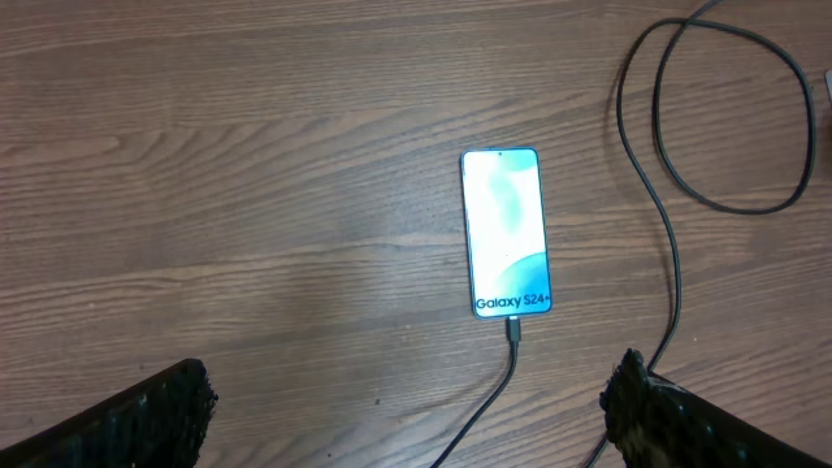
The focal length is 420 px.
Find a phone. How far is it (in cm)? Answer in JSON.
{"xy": [501, 170], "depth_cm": 40.2}
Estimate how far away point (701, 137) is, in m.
0.438
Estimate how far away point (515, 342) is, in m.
0.393
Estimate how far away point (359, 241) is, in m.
0.389
